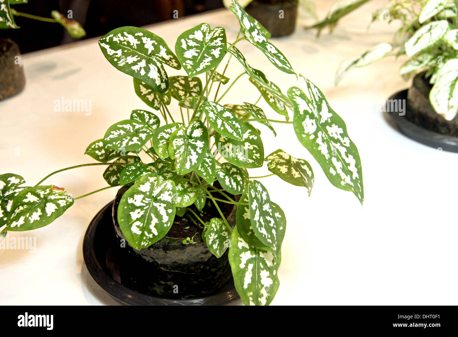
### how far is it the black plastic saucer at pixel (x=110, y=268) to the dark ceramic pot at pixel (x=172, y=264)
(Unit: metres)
~0.083 metres

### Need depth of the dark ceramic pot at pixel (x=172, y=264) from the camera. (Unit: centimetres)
~68.5 centimetres

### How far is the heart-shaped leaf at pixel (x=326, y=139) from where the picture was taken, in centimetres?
~59.1 centimetres

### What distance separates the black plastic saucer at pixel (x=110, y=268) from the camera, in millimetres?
~726 millimetres

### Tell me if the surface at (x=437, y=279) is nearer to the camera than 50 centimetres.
no

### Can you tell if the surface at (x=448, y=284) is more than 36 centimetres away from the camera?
yes

